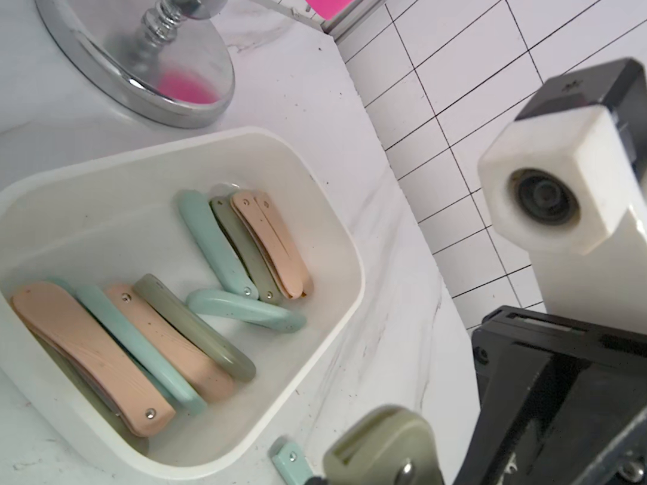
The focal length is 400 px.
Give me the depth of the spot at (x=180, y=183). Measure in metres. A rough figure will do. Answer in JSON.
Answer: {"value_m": 0.33}
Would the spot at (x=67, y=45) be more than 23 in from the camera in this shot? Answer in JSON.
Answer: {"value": false}
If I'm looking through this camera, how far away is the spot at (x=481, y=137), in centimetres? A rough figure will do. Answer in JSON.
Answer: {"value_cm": 63}
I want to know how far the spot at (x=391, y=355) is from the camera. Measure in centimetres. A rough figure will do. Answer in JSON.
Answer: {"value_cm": 47}
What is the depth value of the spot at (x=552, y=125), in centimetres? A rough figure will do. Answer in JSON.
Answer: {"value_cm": 9}
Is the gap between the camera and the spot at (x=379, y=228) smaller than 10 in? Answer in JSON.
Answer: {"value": false}
